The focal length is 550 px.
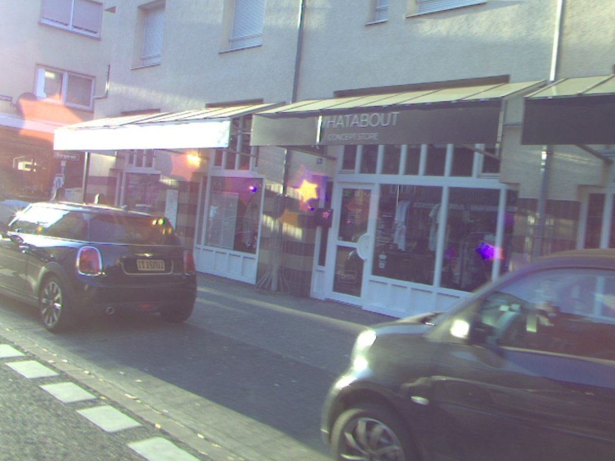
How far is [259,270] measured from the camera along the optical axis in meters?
11.6

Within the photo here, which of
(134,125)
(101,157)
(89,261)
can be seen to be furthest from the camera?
(101,157)

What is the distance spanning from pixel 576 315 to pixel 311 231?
8.01 m

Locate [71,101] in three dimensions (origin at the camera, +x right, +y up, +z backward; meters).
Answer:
(-9.95, 5.29, -24.82)

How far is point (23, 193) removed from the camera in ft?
86.2

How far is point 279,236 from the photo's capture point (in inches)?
419

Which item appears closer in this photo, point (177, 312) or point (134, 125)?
point (177, 312)

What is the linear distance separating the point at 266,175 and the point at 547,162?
582 cm

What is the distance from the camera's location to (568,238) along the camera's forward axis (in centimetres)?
688

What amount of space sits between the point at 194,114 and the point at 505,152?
8.03 metres

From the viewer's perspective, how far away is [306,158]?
378 inches

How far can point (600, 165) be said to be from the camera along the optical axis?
6629 millimetres

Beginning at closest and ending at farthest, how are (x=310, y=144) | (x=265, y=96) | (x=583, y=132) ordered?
(x=583, y=132), (x=310, y=144), (x=265, y=96)

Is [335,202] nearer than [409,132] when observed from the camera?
No

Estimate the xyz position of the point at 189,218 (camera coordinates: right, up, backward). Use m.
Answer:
(-2.70, 0.27, -13.17)

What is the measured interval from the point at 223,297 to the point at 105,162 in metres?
7.63

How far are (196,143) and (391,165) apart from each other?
397 cm

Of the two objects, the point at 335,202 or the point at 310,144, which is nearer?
the point at 310,144

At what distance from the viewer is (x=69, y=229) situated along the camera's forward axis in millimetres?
7365

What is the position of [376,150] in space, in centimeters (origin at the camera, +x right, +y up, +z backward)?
(98, 108, -763)

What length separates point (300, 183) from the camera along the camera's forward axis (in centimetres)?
1055

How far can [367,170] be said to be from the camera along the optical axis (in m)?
11.3

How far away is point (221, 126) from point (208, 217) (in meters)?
3.32
